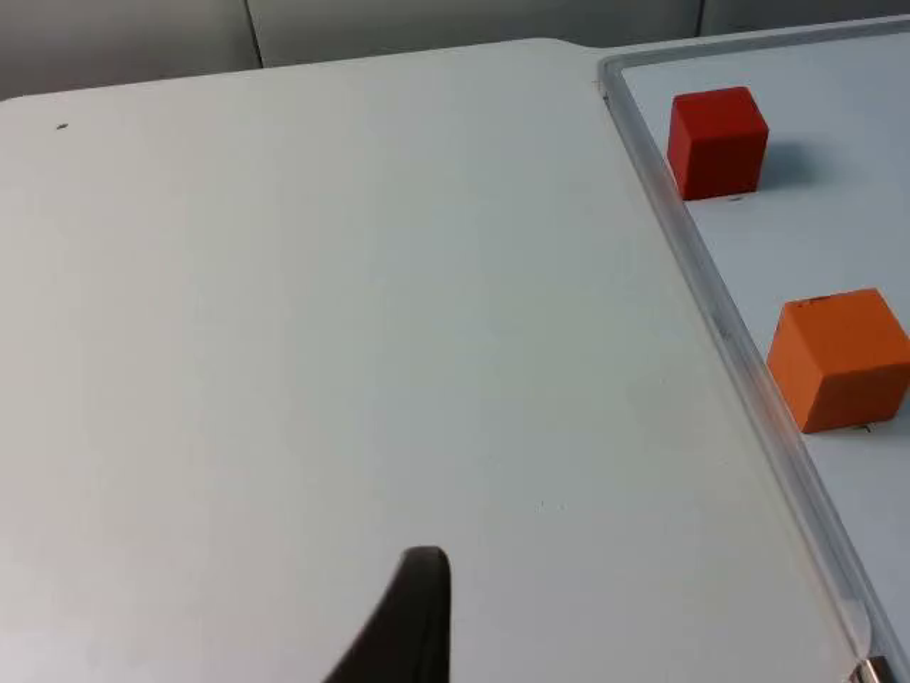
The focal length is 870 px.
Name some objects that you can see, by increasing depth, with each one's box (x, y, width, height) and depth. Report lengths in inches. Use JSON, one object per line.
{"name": "orange cube", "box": [768, 289, 142, 144], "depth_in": 16.7}
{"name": "white board", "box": [0, 41, 853, 642], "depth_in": 20.8}
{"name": "red cube", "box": [667, 87, 102, 114], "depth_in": 21.7}
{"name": "white board", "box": [624, 33, 286, 619], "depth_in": 22.5}

